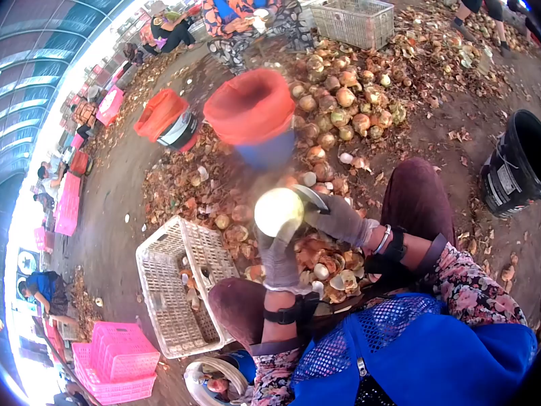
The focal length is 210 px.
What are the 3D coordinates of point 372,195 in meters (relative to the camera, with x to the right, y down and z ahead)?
(0.407, -0.026, 0.757)

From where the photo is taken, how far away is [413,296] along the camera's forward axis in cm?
23.9

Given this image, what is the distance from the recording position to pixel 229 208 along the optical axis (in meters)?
0.995

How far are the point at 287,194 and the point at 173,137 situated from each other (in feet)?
3.433

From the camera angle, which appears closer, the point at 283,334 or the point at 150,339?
the point at 283,334

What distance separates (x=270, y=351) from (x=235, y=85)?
35.40 inches

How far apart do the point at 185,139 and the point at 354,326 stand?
126.7cm

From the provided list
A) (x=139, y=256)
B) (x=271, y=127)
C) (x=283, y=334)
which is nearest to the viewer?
(x=283, y=334)

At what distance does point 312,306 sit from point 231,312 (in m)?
0.164

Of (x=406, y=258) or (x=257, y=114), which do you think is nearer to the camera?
(x=406, y=258)

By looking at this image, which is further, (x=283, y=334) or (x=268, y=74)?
(x=268, y=74)

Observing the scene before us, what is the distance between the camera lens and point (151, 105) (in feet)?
3.499

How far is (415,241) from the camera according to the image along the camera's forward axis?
0.947ft

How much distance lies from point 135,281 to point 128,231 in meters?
0.405

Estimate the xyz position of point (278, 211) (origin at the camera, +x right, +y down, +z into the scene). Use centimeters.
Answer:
(1.4, 1.4, 35.3)

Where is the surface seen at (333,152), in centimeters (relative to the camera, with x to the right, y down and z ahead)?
(28.0, -21.9, 87.4)

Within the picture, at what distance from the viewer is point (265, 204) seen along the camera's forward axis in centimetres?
35.5

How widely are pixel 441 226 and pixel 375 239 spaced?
0.168 m

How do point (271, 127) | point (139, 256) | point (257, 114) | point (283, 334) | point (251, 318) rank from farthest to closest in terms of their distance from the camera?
point (139, 256) → point (271, 127) → point (257, 114) → point (251, 318) → point (283, 334)

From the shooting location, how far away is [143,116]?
1.085 m

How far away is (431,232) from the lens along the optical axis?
31.3cm

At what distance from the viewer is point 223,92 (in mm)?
761

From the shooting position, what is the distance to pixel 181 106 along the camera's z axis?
1.032 meters
